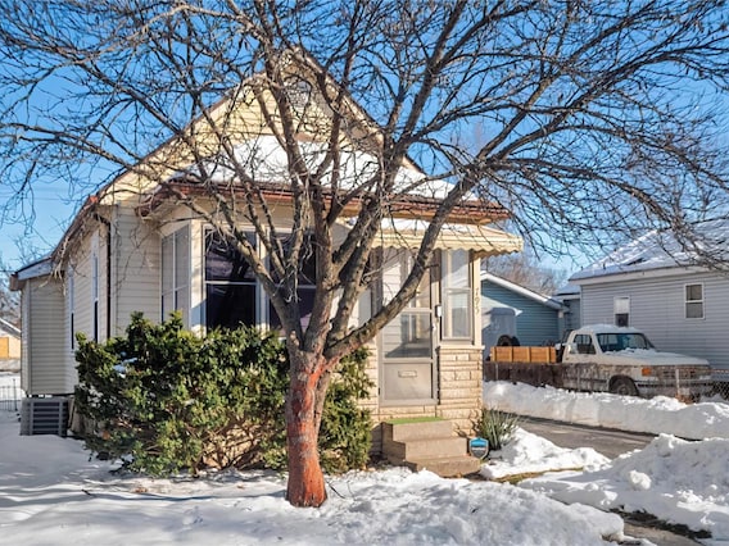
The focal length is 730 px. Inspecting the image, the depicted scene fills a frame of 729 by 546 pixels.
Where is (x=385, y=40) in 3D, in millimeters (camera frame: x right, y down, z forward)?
(218, -2410, 7519)

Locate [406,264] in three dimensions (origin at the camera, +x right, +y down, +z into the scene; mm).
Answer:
(647, -130, 11301)

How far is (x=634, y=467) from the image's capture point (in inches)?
360

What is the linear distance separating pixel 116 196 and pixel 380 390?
15.7ft

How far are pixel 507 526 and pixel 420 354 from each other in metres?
4.99

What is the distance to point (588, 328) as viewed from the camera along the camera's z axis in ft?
66.6

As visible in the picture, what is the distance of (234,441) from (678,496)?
5173 millimetres

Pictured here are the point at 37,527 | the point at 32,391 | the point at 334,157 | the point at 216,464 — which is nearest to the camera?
the point at 37,527

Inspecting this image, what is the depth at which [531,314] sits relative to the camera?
33.5 meters

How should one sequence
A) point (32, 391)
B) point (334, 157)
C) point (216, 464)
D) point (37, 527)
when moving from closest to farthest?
point (37, 527)
point (334, 157)
point (216, 464)
point (32, 391)

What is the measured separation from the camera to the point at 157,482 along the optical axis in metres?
8.31

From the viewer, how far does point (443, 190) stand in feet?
37.7

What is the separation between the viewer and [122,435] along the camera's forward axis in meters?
7.83

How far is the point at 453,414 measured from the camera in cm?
1131

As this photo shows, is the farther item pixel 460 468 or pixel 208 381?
pixel 460 468

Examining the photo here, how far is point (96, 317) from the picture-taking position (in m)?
12.8

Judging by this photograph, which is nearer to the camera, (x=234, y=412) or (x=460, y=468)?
(x=234, y=412)

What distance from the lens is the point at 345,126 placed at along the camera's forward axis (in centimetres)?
771

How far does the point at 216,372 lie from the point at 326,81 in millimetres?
3495

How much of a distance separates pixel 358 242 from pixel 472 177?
1.34 metres

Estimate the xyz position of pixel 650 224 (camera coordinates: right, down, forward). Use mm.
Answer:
(2936, -495, 7544)

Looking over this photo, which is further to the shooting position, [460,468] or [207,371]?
[460,468]

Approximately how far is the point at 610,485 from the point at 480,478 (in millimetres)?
1743
